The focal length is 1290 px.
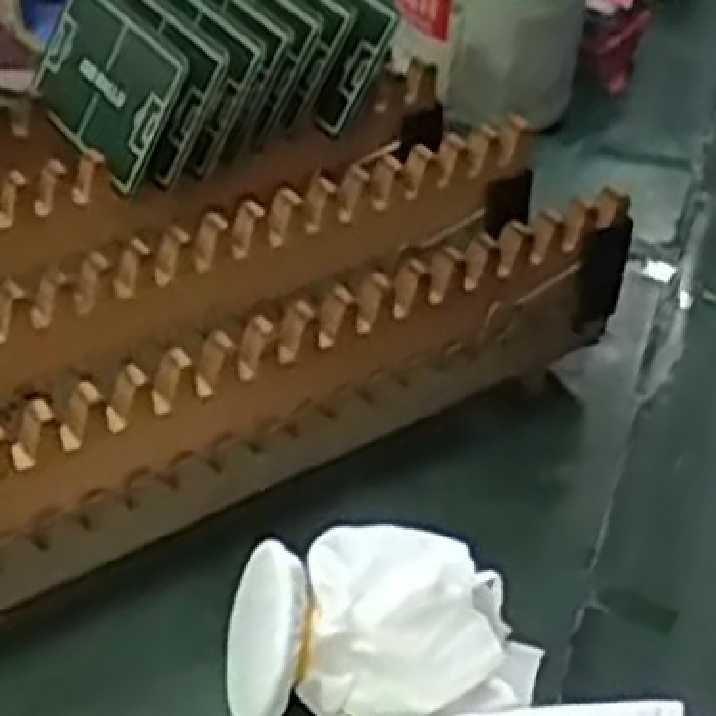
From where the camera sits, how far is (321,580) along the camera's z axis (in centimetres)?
36.3

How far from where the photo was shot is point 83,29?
0.481 meters

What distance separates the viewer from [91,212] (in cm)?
46.1

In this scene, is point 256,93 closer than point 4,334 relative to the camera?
No

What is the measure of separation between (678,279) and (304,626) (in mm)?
268

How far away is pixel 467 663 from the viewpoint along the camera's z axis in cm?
36.4

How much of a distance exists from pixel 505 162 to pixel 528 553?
0.149m

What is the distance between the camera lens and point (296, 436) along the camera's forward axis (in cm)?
41.5

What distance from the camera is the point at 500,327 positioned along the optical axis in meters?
0.446

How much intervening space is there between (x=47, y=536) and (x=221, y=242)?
0.378 ft

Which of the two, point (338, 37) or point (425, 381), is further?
point (338, 37)

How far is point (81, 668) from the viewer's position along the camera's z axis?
0.389 meters

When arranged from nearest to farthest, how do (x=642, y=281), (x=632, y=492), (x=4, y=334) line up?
(x=4, y=334), (x=632, y=492), (x=642, y=281)

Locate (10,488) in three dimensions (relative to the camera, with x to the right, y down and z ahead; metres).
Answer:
(-0.096, 0.036, 0.360)

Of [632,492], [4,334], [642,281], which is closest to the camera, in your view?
[4,334]

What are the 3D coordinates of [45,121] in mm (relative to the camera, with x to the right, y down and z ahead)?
(-114, -86, 487)

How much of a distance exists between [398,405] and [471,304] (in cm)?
4.2

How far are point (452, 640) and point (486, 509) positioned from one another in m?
0.088

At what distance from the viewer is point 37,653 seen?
39.6cm

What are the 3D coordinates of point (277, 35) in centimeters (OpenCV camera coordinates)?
(-2.8, -11.2, 46.3)

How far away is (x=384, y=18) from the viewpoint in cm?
47.9

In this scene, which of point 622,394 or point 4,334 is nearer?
point 4,334
